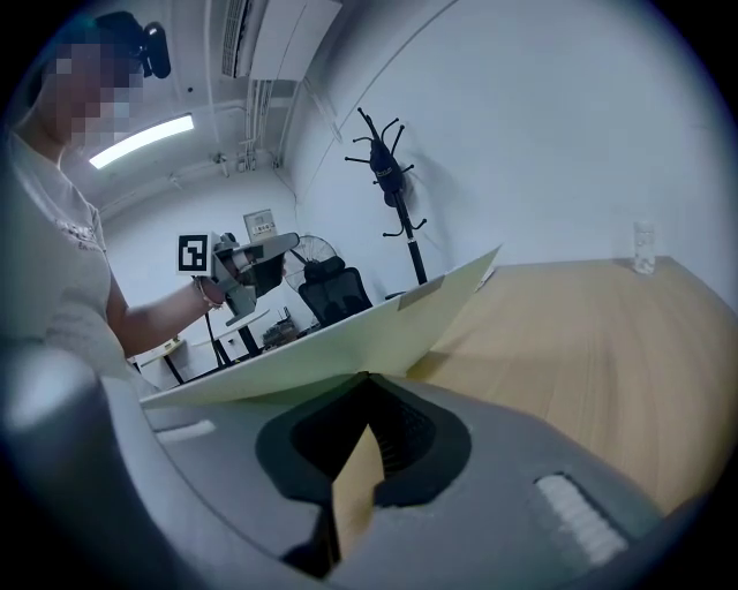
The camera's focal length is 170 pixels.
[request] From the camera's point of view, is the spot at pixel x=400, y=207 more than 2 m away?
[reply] no
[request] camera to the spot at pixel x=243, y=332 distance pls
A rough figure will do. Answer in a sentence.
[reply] The camera is separated from the spot at pixel x=243, y=332 by 1.7 m.
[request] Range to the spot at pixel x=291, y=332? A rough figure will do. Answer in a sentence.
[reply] The distance from the camera to the spot at pixel x=291, y=332 is 2.6 m.
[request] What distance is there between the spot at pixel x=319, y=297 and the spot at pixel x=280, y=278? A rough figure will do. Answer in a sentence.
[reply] Going straight from the spot at pixel x=319, y=297 to the spot at pixel x=280, y=278 covers 1.0 m.
